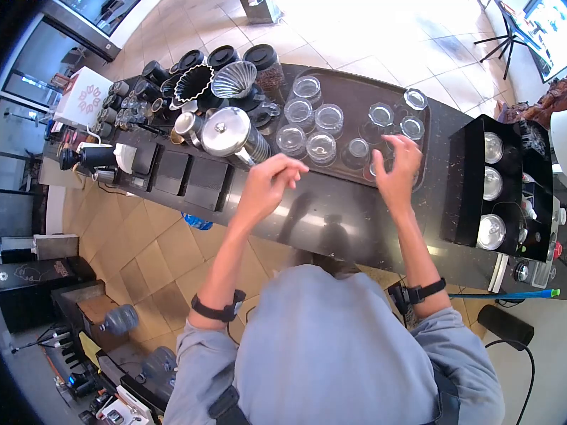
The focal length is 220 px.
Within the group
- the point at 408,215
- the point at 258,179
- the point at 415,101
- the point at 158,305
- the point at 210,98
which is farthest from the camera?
the point at 158,305

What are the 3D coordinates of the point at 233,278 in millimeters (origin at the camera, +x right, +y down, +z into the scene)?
(-91, 118, 373)

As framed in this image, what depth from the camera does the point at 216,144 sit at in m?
0.451

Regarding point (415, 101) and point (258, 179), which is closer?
point (258, 179)

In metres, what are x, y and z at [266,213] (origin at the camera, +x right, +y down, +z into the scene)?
(-0.028, 0.002, 0.354)

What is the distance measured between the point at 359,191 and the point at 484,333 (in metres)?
1.895

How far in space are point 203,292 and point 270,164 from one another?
0.799 feet

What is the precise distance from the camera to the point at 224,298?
0.352m

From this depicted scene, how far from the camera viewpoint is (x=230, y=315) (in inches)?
14.79

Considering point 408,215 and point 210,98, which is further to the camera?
point 210,98

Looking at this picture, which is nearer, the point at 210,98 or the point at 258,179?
the point at 258,179

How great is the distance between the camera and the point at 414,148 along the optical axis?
36.0cm

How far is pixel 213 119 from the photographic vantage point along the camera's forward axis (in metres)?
0.448

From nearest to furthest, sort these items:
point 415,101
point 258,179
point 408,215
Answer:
point 258,179 → point 408,215 → point 415,101

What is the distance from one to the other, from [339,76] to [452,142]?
17.70 inches

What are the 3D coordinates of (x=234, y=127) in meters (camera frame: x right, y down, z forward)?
(-0.108, -0.182, 0.438)

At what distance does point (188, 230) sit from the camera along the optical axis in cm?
172.1

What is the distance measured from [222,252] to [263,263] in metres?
1.203

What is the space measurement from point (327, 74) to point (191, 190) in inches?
23.53

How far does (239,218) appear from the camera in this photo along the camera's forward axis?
0.346 meters

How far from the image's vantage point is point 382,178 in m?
0.380

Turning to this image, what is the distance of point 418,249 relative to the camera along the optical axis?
0.364 metres

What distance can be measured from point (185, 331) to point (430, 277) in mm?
474
